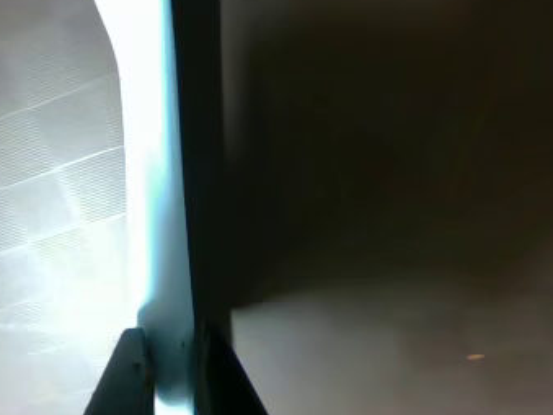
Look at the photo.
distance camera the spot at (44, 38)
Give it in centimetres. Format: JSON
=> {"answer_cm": 8.5}
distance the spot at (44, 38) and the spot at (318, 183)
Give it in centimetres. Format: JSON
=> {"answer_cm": 5.5}
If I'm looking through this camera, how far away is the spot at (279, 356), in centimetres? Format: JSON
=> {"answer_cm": 11.1}
